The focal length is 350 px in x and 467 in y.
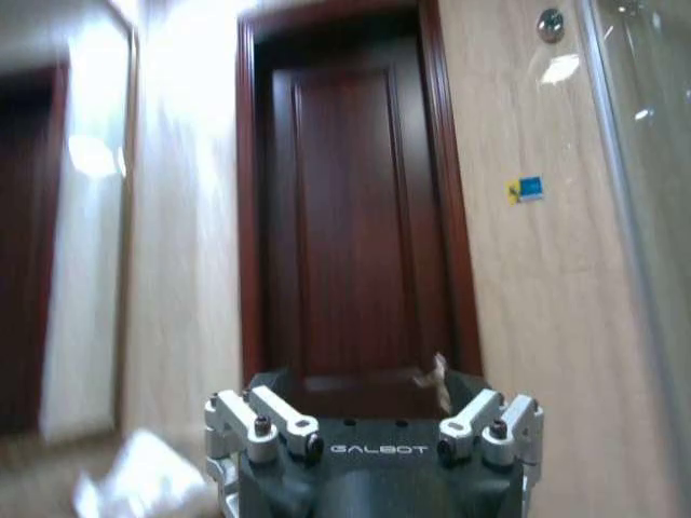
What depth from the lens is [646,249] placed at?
1.114 meters

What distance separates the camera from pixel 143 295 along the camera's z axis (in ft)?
4.287

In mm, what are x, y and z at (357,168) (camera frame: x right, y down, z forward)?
(36, -283, 1400)

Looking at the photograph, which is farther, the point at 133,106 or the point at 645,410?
the point at 133,106

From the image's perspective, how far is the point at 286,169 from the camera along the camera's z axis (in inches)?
56.37

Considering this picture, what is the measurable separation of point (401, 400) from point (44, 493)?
1.008 m

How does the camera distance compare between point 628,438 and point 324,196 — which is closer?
point 628,438

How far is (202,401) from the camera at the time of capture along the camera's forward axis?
1.227 meters

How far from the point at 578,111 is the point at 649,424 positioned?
0.790m

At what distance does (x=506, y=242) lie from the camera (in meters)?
1.204

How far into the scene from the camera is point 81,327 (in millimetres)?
1304

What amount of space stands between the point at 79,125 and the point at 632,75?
2.059 m

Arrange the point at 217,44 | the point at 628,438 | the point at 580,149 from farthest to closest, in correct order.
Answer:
the point at 217,44
the point at 580,149
the point at 628,438

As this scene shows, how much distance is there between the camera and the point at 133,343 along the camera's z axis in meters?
1.278

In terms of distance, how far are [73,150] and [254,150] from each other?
0.744 meters

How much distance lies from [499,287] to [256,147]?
3.132 ft

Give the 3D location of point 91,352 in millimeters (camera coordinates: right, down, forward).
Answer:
(-935, 239, 1285)

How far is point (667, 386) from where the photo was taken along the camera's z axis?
104.6 centimetres

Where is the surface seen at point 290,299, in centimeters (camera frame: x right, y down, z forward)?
(-22.0, 10.0, 135.2)

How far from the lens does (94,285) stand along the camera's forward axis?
1.330m

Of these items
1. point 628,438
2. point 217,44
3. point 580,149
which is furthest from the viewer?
point 217,44

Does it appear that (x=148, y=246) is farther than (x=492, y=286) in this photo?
Yes

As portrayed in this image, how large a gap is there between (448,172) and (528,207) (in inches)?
11.22
